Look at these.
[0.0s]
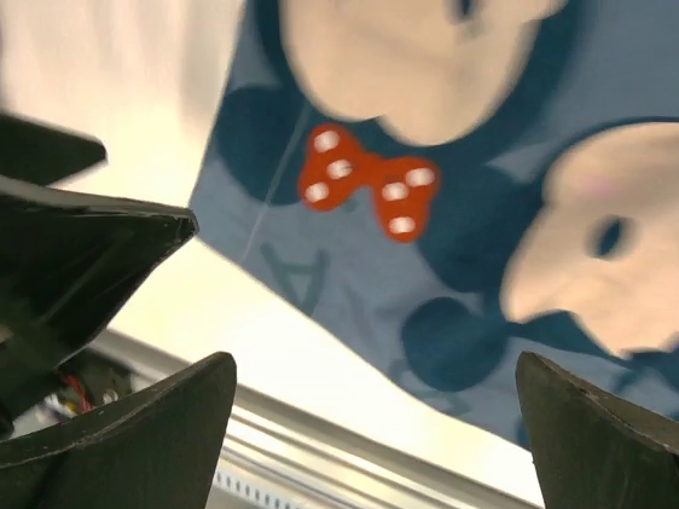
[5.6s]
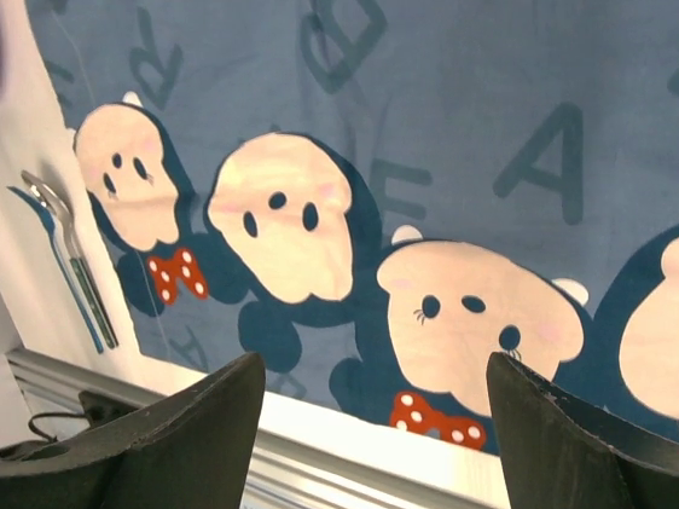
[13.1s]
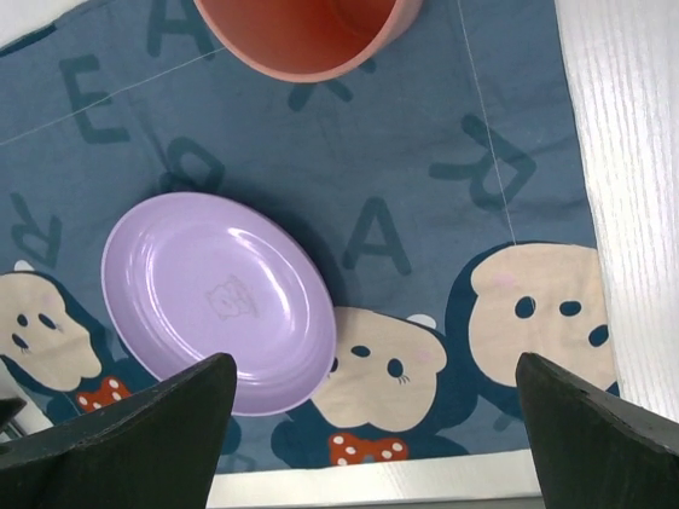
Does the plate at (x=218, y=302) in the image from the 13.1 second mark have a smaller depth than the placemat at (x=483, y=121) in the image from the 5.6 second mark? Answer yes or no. No
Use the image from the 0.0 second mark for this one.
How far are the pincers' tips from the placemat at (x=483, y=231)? 5.3 inches
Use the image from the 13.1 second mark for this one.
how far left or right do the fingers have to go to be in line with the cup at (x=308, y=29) Left by 1.4 inches
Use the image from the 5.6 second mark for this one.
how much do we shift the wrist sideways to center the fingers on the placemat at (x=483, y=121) Right by 2.3 inches
